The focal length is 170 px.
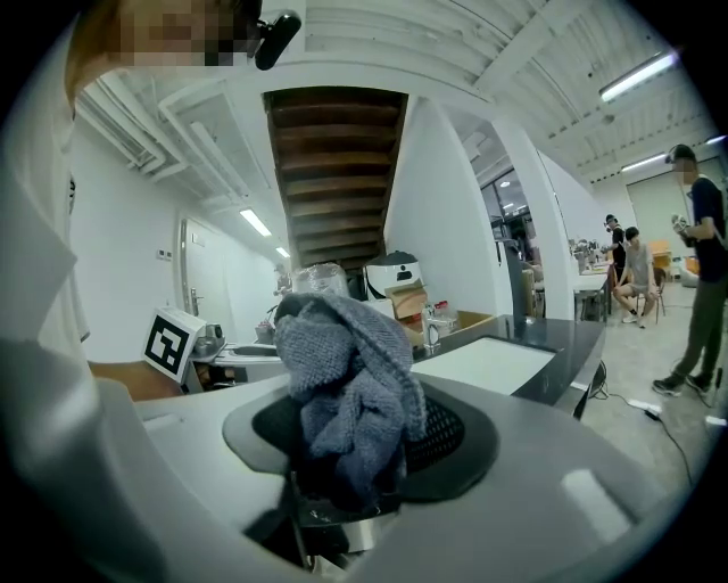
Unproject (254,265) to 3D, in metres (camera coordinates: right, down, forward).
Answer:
(-2.400, -0.478, 3.489)

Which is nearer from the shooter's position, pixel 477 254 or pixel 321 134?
pixel 477 254

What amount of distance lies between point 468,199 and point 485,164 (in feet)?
21.718

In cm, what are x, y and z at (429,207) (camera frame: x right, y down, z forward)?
(62.4, -72.5, 142.9)

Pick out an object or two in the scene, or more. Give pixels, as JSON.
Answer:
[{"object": "cloth", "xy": [347, 382]}]

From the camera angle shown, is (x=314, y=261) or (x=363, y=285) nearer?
(x=363, y=285)

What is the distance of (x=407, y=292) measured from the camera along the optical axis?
53.68 inches

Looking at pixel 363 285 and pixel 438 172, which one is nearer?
pixel 438 172

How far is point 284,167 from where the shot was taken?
1382mm

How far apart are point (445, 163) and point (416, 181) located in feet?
1.324

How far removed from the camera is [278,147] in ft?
4.066

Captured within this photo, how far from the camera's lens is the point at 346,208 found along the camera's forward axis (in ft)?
6.362

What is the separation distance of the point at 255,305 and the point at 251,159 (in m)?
2.686

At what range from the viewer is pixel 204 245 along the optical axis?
1819 millimetres

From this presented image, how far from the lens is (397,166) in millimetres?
1717

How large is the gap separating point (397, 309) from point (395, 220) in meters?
1.280

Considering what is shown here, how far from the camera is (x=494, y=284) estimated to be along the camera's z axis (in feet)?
3.204

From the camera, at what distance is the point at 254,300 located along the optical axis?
3220mm
